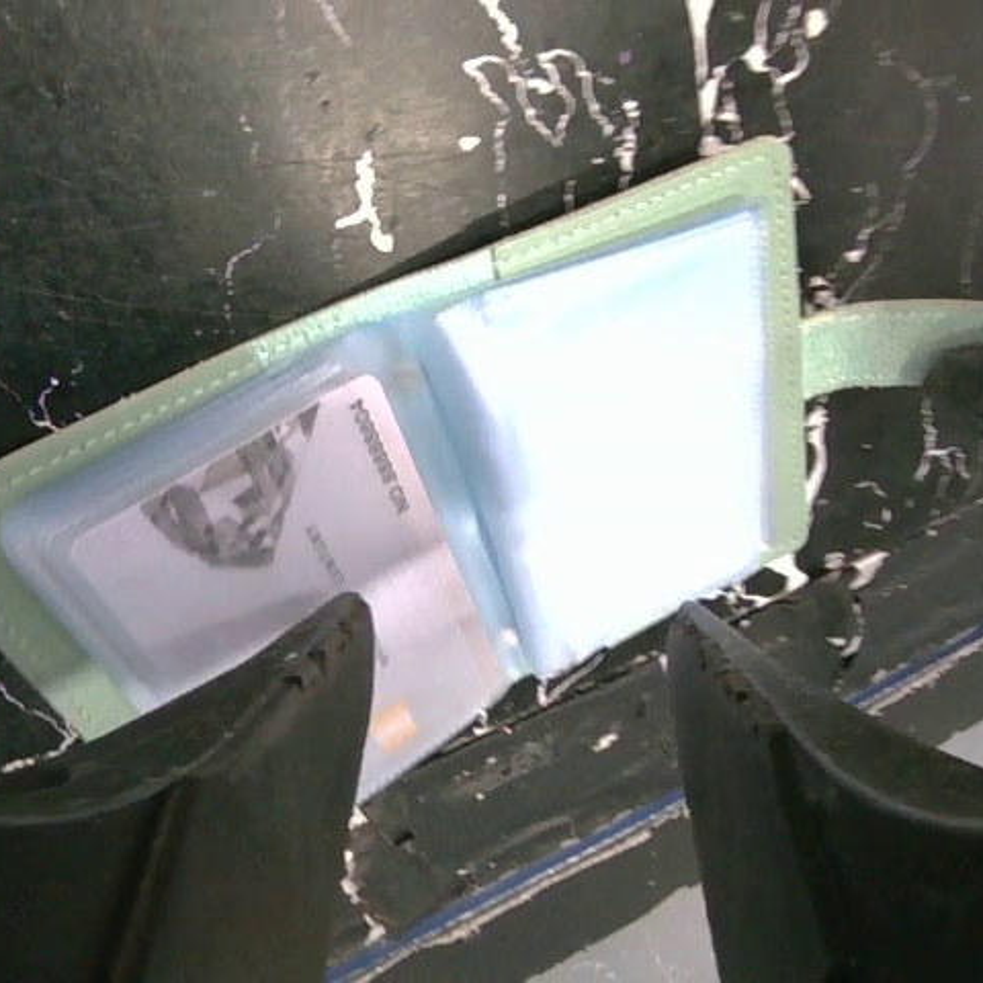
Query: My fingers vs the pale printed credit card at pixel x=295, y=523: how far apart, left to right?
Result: 3.7 cm to the left
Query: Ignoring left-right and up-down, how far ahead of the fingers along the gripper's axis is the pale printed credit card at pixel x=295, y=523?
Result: Approximately 0.9 cm
